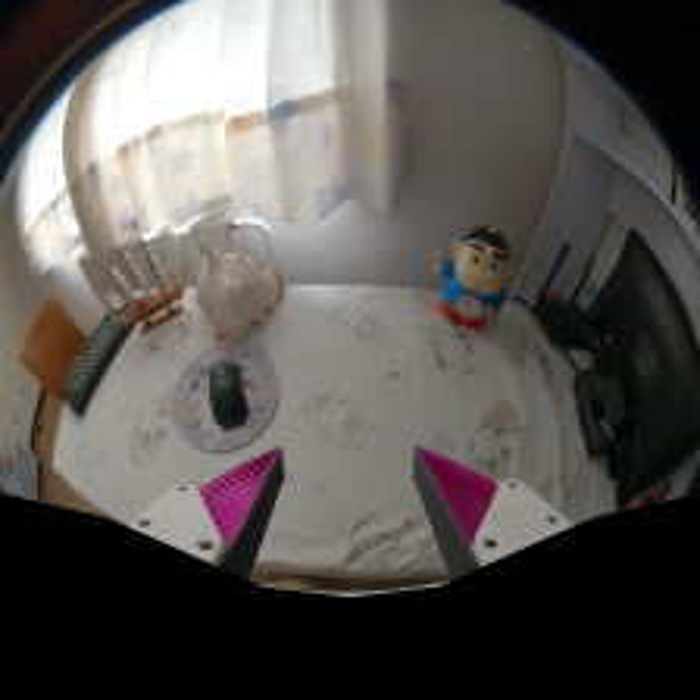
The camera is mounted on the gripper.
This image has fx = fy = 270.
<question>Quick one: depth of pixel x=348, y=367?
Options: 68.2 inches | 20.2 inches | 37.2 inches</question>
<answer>20.2 inches</answer>
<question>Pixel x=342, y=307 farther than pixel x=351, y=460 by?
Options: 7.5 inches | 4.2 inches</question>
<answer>7.5 inches</answer>
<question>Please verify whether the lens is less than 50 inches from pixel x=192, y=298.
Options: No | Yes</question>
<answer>Yes</answer>
